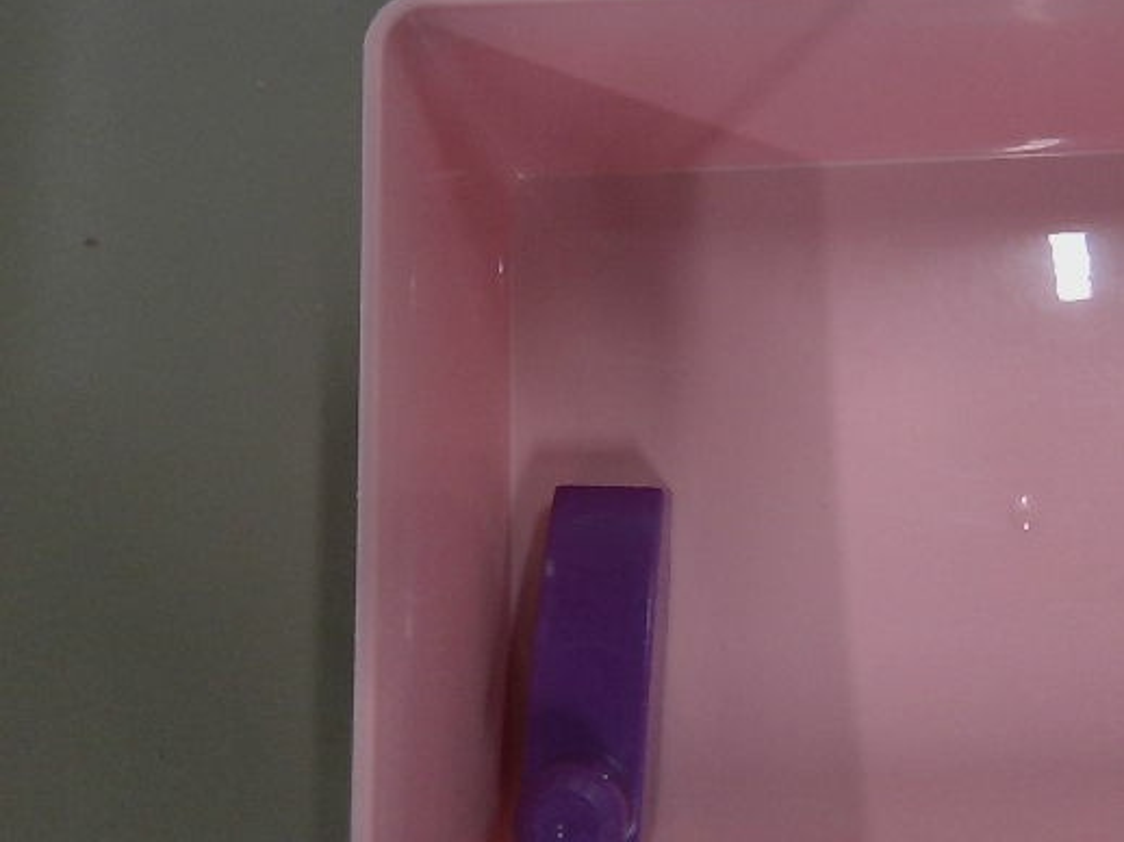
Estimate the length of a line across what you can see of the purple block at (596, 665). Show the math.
Physical size ≈ 3.1 cm
Endpoints: (533, 659), (654, 671)
Size in the image = √((654 - 533)² + (671 - 659)²) = 122 px
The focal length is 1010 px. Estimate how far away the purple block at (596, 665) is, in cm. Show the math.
Depth = focal length × physical size / size in the image = 1010 × 3.1 / 122 = 25.7 cm
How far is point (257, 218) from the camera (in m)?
0.326
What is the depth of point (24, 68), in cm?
33.9
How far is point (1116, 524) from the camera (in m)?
0.295
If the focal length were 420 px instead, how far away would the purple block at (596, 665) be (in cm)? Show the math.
Depth = focal length × physical size / size in the image = 420 × 3.1 / 122 = 10.7 cm
